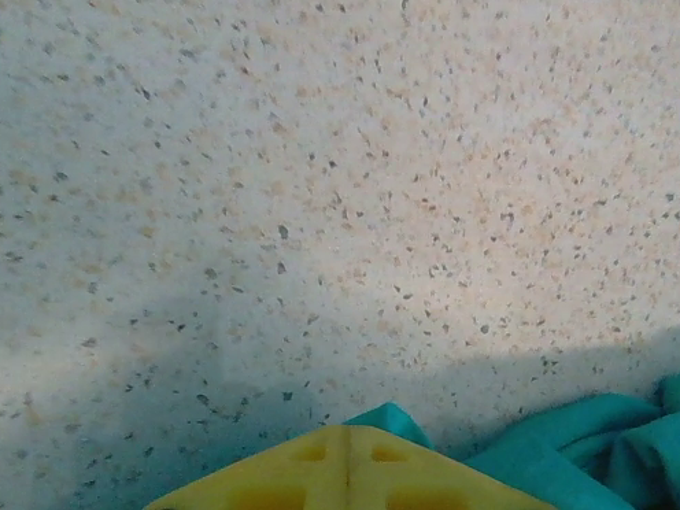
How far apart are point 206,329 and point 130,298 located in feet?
0.08

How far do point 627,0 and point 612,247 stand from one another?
0.383ft

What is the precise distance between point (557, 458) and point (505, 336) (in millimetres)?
49

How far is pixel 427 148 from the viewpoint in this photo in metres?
0.20

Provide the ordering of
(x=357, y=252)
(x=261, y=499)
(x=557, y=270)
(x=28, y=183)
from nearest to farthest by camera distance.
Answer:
(x=261, y=499), (x=28, y=183), (x=357, y=252), (x=557, y=270)

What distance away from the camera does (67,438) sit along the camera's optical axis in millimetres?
146

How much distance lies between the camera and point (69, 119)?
16.0 cm

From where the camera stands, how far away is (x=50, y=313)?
150 mm

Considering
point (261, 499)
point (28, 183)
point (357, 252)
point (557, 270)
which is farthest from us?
point (557, 270)

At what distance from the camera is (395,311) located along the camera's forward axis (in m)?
0.18

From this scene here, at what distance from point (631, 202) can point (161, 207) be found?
185 mm

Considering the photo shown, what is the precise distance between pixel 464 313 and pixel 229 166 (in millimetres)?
95

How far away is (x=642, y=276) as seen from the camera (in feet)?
0.71

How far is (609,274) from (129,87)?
0.618 feet

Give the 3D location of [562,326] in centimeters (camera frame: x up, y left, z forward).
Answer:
(-2.7, -8.4, 20.0)

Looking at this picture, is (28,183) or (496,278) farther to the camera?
(496,278)

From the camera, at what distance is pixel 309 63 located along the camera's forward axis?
187 mm

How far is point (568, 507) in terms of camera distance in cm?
14.0

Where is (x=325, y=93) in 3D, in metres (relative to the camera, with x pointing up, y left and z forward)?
(0.056, 0.005, 0.187)

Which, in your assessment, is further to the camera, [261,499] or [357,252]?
[357,252]

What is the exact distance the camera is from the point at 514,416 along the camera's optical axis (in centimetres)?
18.8

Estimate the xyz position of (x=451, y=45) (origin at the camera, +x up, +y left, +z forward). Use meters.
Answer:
(0.081, -0.043, 0.206)

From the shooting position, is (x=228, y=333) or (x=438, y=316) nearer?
(x=228, y=333)
